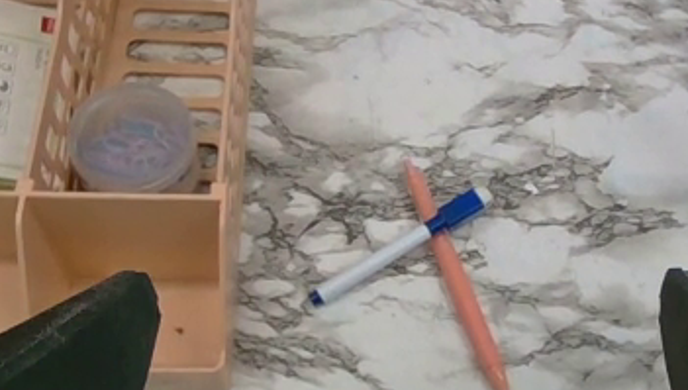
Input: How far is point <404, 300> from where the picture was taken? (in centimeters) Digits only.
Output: 44.9
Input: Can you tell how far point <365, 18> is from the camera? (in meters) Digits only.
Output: 0.539
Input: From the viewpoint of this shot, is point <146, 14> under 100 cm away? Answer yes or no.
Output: yes
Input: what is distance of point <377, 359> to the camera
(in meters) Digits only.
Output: 0.433
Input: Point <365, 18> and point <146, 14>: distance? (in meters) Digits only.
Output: 0.133
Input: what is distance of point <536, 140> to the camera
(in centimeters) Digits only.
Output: 50.1
